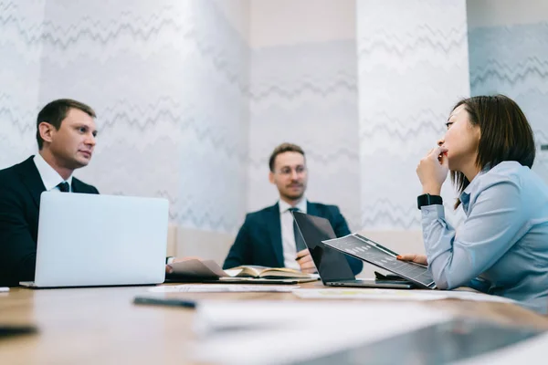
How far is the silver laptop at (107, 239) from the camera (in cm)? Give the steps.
Edge pixels: (37, 237), (167, 237)
Real span across the line of sight ≈ 29.1 cm
Apparent span = 167 − 37 = 130 px
Focal length ≈ 480 px
Depth = focal length × real span / apparent span = 480 × 29.1 / 130 = 107.4 cm
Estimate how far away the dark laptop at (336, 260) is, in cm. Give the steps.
Edge pixels: (294, 211), (398, 289)
Real span across the line of sight ≈ 34.8 cm
Apparent span = √((398 − 294)² + (289 − 211)²) = 130 px
Depth = focal length × real span / apparent span = 480 × 34.8 / 130 = 128.5 cm
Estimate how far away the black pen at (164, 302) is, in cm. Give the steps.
Edge pixels: (132, 299), (197, 304)
Real span across the line of sight ≈ 8.3 cm
Apparent span = √((197 − 132)² + (304 − 299)²) = 65 px
Depth = focal length × real span / apparent span = 480 × 8.3 / 65 = 61.3 cm
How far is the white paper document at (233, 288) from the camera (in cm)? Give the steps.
Edge pixels: (148, 288), (299, 287)
Real span across the line of sight ≈ 30.7 cm
Apparent span = √((299 − 148)² + (288 − 287)²) = 151 px
Depth = focal length × real span / apparent span = 480 × 30.7 / 151 = 97.6 cm
